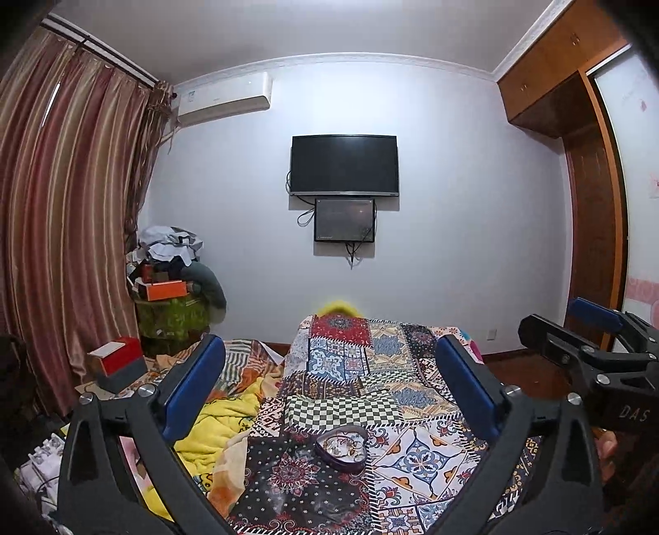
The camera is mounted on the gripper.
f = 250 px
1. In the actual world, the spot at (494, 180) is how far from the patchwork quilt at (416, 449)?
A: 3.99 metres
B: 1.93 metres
B
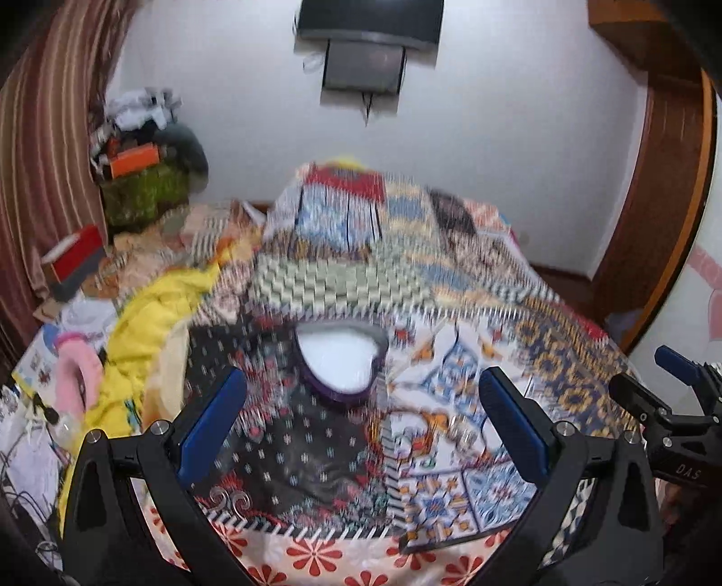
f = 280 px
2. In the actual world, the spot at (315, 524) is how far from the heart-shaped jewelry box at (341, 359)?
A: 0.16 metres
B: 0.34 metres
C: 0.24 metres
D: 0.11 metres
A
